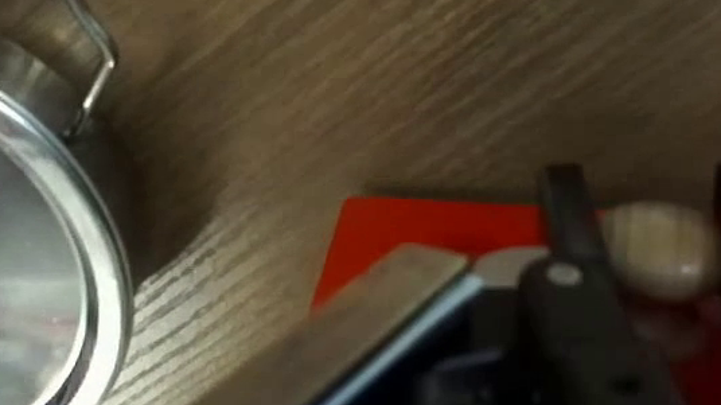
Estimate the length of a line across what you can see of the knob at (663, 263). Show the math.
Physical span ≈ 1.8 cm
Edges: (663, 202), (663, 302)
Span in pixels = 302 − 202 = 100 px
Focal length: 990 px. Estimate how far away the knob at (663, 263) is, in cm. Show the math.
Distance = focal length × physical span / span in pixels = 990 × 1.8 / 100 = 17.8 cm
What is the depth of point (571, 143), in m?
0.21
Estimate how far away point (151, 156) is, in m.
0.22
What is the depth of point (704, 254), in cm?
16.5
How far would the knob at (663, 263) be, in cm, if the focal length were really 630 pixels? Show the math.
Distance = focal length × physical span / span in pixels = 630 × 1.8 / 100 = 11.3 cm
